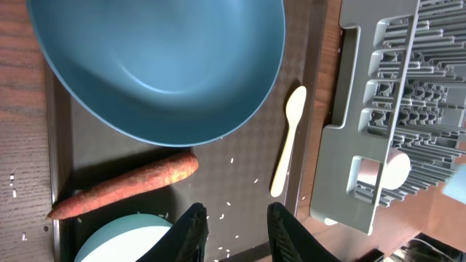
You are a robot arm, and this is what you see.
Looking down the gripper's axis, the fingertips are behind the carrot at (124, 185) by 9 centimeters.
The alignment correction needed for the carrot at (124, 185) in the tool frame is 10 centimeters to the left and 6 centimeters down.
